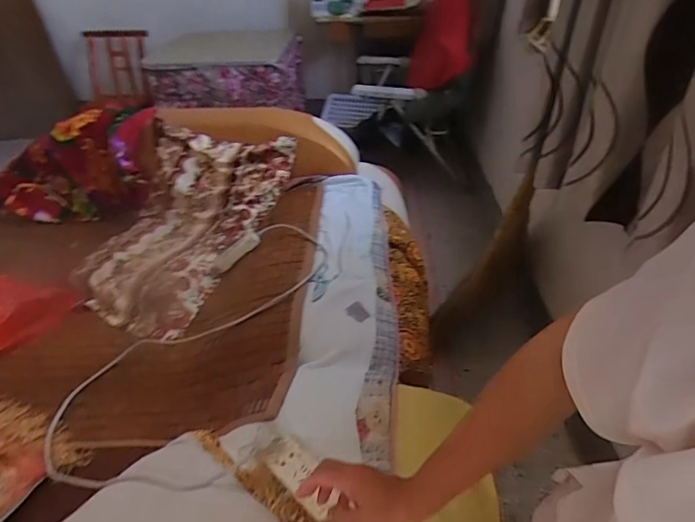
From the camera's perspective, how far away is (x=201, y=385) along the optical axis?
35.34 inches

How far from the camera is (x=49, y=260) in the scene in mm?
1409

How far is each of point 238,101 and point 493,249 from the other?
151.1 cm

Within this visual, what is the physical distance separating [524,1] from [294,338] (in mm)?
1442

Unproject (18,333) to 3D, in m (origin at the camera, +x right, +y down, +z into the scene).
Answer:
(-0.757, 0.167, 1.018)

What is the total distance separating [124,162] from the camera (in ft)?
4.396

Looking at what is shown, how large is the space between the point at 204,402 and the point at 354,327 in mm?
330

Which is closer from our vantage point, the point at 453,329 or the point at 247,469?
the point at 247,469

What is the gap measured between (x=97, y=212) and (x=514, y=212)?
4.391 ft

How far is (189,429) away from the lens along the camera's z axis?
33.50 inches

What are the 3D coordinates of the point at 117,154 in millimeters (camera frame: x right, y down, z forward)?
(-695, -320, 1332)

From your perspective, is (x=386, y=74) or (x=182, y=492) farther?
(x=386, y=74)

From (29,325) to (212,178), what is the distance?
0.588 meters

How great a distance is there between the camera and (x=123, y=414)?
0.894 metres

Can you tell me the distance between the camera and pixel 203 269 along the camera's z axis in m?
1.120

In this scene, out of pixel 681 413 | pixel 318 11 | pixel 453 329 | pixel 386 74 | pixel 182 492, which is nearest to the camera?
pixel 681 413

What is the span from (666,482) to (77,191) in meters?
1.652

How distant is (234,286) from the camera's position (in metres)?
1.037

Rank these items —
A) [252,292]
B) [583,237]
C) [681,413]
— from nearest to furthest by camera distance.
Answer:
[681,413] < [252,292] < [583,237]

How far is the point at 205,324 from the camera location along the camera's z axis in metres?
0.988

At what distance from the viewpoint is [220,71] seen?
2047 millimetres

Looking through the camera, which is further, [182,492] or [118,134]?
[118,134]

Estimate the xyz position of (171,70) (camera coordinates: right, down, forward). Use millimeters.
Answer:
(-872, -944, 2193)
